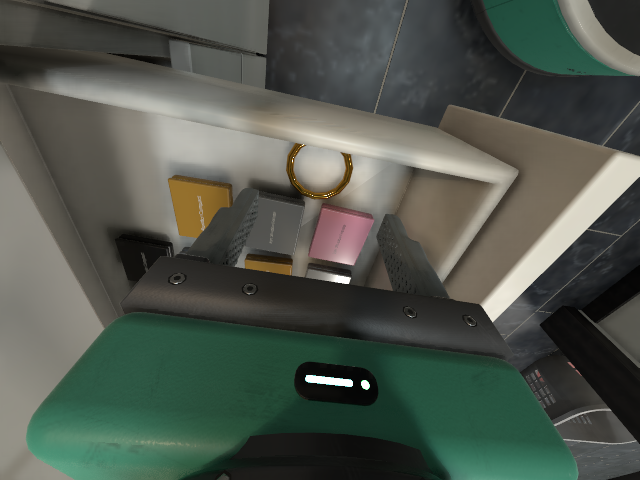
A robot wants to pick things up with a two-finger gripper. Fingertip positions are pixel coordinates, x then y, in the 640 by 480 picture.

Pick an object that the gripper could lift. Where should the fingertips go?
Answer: [[308, 226], [367, 242]]

